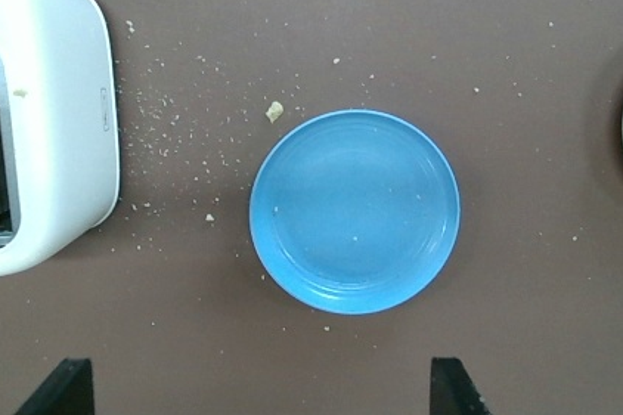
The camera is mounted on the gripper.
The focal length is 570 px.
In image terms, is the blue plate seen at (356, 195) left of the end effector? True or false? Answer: false
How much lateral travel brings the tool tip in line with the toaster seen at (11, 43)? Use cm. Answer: 18.0 cm to the left
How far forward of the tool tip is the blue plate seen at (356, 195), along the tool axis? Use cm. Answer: 38.9 cm
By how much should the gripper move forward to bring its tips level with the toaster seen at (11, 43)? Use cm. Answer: 22.0 cm
